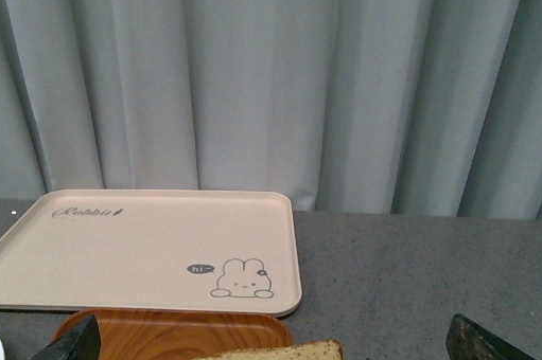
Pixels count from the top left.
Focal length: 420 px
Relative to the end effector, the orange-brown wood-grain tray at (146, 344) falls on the left.
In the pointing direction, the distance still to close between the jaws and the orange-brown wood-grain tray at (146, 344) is 21.4 cm.
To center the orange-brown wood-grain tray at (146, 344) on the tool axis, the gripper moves 8.8 cm to the left and 22.3 cm down.
